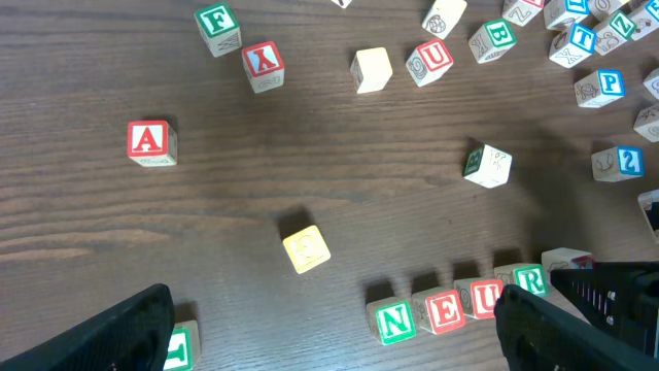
distance camera to the yellow-faced cube located at (x=307, y=250) = 270 mm.
the pale cube located at (x=488, y=161) depth estimate = 314 mm.
width of the pale cube located at (x=488, y=161) in scene = 39 mm.
